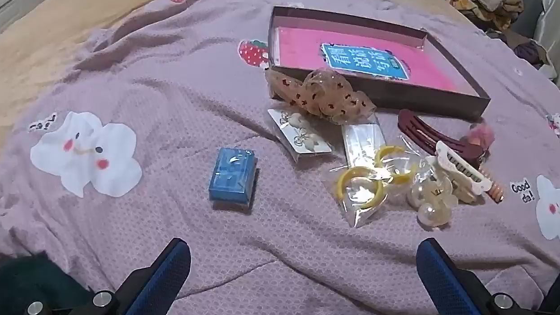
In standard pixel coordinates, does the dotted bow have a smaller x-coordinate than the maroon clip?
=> Yes
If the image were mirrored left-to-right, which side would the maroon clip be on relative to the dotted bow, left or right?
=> Left
